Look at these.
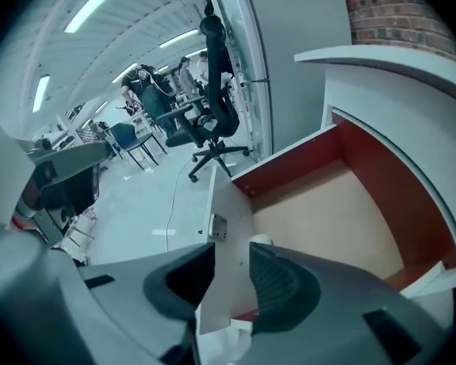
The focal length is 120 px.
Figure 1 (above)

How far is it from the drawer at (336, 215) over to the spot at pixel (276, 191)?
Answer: 15.8 centimeters
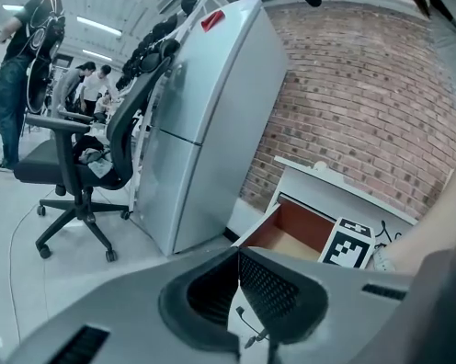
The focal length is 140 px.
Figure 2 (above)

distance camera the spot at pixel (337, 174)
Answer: 62.6 centimeters
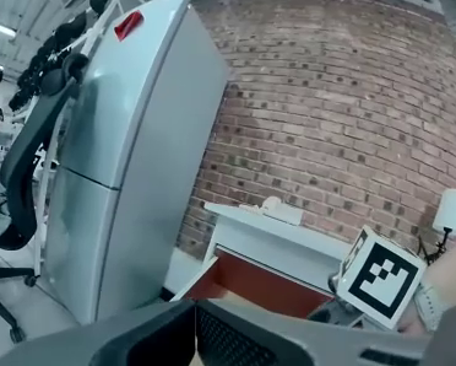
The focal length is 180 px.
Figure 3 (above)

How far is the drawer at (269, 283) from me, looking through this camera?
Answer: 39.8 centimeters
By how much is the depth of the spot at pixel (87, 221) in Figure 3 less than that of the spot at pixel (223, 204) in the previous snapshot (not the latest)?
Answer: 41.0 centimeters
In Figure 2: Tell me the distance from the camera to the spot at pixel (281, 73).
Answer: 76.2 centimeters
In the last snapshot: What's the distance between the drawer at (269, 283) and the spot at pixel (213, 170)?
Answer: 76.2 centimeters
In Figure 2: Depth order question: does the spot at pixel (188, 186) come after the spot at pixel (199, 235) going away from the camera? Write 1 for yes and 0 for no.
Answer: 0
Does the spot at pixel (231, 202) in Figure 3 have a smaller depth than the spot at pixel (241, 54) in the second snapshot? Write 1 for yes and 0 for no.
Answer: 0
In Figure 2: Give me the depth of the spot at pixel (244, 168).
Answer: 93.4 centimeters
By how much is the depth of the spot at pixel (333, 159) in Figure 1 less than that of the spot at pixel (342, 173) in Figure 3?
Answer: 62.2 centimeters
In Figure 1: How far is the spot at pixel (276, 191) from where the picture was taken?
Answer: 31.0 centimeters
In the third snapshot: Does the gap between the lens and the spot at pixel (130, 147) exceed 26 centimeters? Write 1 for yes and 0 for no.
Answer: 1
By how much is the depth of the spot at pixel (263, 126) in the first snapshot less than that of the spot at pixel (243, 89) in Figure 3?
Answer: 53.3 centimeters
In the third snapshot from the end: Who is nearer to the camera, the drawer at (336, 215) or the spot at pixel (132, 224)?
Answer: The drawer at (336, 215)
